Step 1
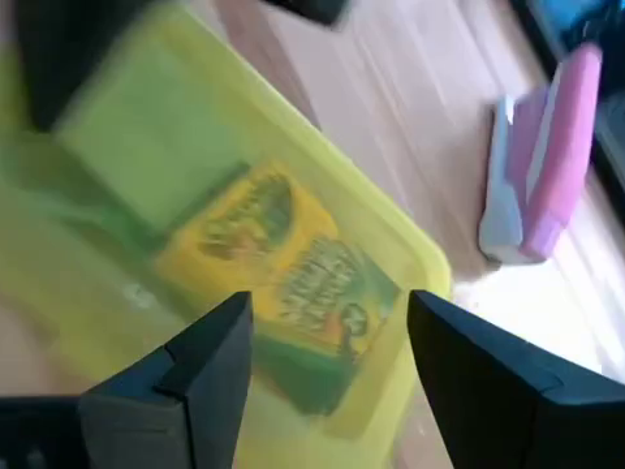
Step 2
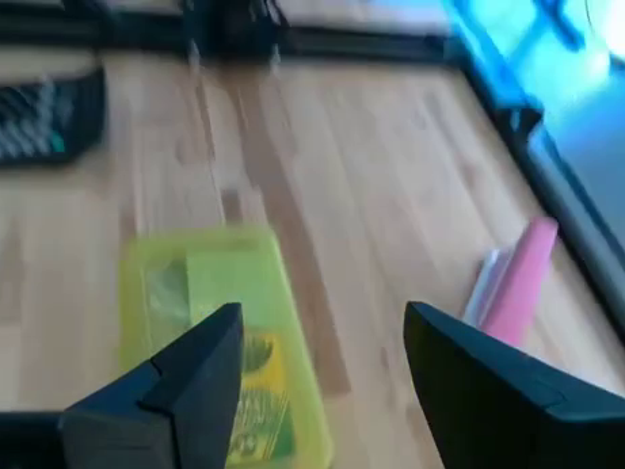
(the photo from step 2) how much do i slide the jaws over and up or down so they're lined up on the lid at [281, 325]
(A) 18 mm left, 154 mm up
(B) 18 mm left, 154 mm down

B

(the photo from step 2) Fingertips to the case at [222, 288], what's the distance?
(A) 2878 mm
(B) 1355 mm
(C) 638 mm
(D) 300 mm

D

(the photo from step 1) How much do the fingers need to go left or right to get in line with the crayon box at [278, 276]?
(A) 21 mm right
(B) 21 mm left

B

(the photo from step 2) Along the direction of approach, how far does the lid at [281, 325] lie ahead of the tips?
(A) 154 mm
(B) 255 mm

B

